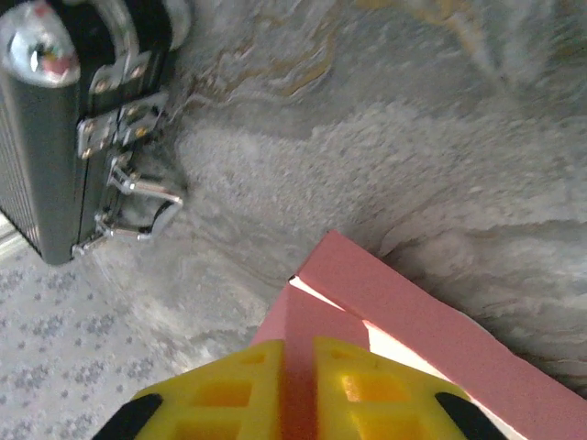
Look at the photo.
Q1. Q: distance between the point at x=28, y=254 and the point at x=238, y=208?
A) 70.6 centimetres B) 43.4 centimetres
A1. A)

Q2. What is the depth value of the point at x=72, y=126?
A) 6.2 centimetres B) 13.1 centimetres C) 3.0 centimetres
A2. B)

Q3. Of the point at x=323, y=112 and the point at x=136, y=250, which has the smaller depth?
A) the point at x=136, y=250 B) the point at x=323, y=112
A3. B)

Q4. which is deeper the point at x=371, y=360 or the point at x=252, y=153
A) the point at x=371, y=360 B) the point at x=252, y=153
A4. B)

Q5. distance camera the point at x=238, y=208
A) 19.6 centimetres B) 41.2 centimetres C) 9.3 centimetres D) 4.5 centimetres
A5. A)

